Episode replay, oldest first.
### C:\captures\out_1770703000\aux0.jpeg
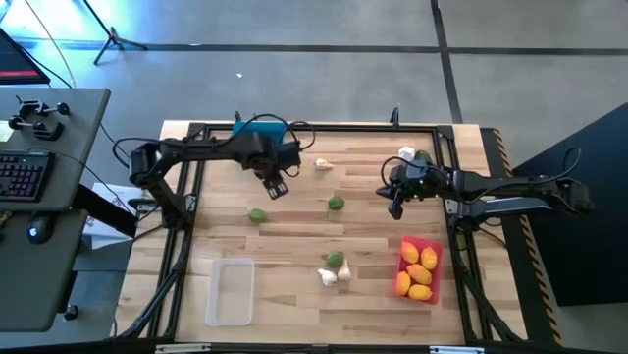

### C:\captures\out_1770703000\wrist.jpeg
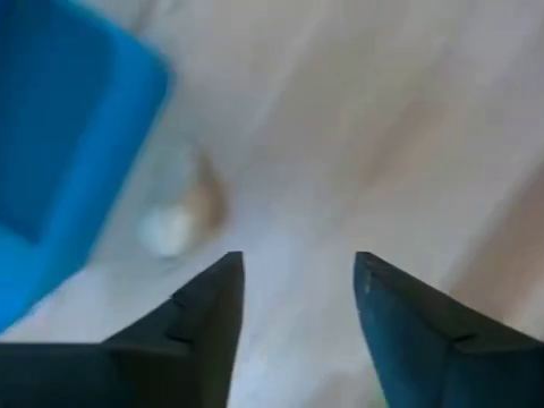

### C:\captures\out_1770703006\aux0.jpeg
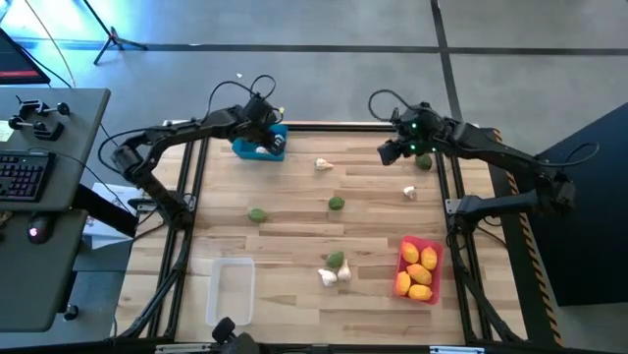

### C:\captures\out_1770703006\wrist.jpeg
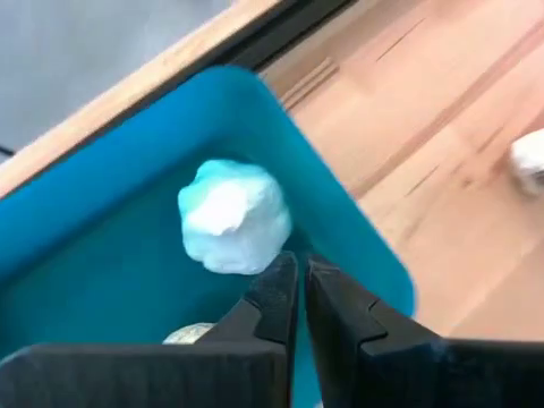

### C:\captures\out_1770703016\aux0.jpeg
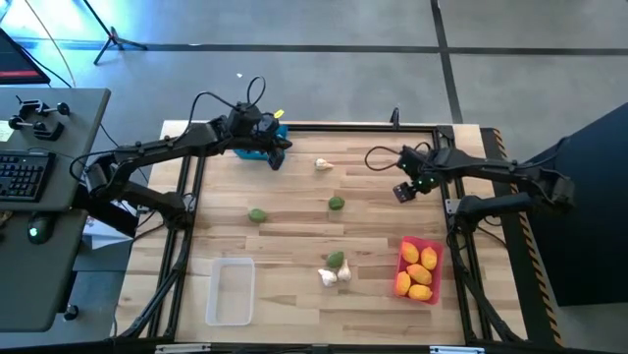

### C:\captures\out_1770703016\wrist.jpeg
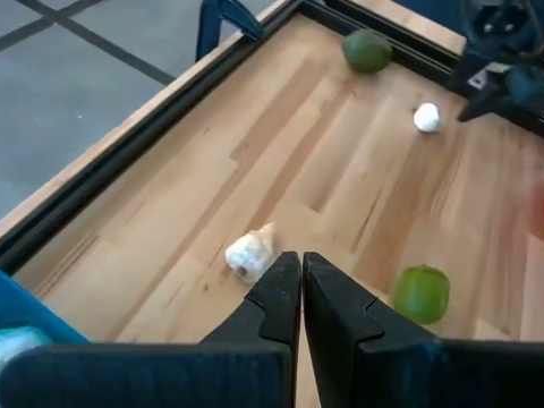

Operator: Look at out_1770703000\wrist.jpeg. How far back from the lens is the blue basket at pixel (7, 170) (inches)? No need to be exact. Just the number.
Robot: 10
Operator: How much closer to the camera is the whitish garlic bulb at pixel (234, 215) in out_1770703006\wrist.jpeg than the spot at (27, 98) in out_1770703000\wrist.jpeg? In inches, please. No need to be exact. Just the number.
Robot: 3
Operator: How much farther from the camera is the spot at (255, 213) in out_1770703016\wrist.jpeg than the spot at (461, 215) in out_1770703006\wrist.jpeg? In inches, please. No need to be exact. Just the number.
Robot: 6
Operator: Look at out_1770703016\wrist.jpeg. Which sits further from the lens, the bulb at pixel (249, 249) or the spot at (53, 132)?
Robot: spot at (53, 132)
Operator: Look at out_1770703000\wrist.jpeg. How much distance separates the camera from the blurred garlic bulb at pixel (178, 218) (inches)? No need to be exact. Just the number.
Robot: 9
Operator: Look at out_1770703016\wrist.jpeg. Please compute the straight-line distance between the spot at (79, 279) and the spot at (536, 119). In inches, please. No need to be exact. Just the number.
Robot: 24
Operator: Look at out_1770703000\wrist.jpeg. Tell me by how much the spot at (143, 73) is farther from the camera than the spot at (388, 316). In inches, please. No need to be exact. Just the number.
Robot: 3
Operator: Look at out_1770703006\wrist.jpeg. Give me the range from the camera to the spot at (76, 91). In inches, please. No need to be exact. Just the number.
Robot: 42
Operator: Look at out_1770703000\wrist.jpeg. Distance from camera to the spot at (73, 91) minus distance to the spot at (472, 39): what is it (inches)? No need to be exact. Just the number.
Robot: 2
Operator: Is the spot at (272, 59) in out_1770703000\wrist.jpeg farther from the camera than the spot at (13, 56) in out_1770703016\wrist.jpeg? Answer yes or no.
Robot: No
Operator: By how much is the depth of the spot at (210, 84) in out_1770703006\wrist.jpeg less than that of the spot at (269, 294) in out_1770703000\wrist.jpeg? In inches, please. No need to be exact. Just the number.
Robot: 3
